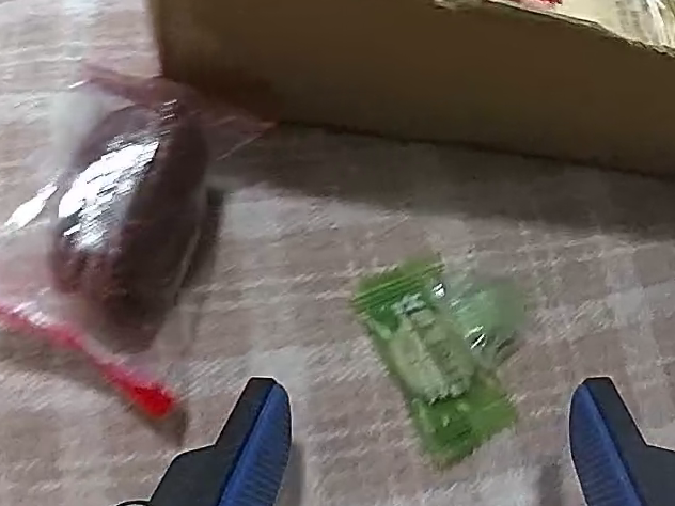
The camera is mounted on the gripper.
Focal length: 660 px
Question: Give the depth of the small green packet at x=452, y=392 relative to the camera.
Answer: 15.0 cm.

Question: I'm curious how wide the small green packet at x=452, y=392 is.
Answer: 2.0 cm.

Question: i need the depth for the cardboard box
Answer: 12.5 cm.

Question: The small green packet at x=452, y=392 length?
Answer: 4.8 cm.

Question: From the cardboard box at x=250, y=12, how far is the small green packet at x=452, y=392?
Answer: 9.6 cm.

